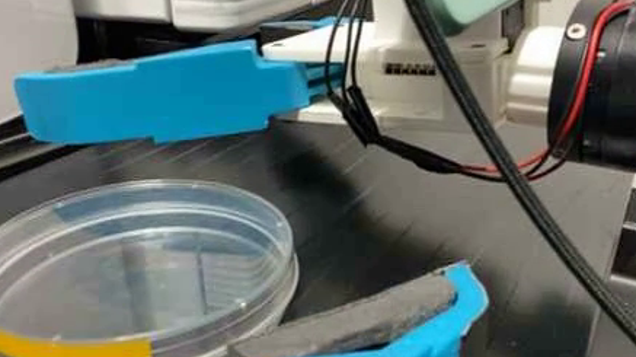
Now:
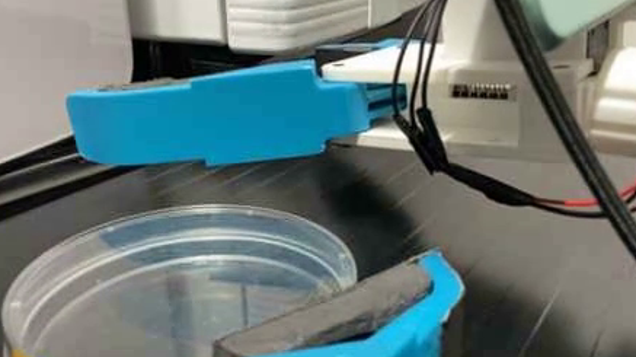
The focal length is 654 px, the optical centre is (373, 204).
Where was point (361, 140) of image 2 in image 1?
[302, 116]
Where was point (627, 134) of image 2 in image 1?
[538, 106]
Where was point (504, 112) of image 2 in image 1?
[430, 88]
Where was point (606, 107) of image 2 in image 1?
[519, 82]
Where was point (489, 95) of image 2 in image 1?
[419, 71]
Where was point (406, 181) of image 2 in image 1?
[350, 152]
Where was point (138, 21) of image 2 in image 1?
[81, 0]
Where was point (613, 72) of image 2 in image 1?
[524, 50]
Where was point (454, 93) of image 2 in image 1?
[387, 70]
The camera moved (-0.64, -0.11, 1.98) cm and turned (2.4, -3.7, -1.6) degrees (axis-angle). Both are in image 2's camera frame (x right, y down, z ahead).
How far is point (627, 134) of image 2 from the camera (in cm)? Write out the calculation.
Same point in image 1: (538, 106)
Lens distortion: small
Without the rotation = (538, 106) rotated by (-2.4, 3.7, 1.6) degrees = (585, 138)
Shift in x = 585 - 627 = -42 px
Pixels from centre = 585 - 373 = 212 px
Depth = (focal length · move right - pixels from centre · move ahead) / shift = (654 · (-0.64) - 212 · 1.98) / (-42) = (-418.56 - 419.76) / (-42) = -838.32 / (-42) = 20.0 cm
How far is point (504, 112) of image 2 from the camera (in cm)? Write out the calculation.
Same point in image 1: (430, 88)
Lens distortion: small
Without the rotation = (430, 88) rotated by (-2.4, 3.7, 1.6) degrees = (475, 117)
Shift in x = 475 - 504 = -29 px
Pixels from centre = 475 - 373 = 102 px
Depth = (focal length · move right - pixels from centre · move ahead) / shift = (654 · (-0.64) - 102 · 1.98) / (-29) = (-418.56 - 201.96) / (-29) = -620.52 / (-29) = 21.4 cm
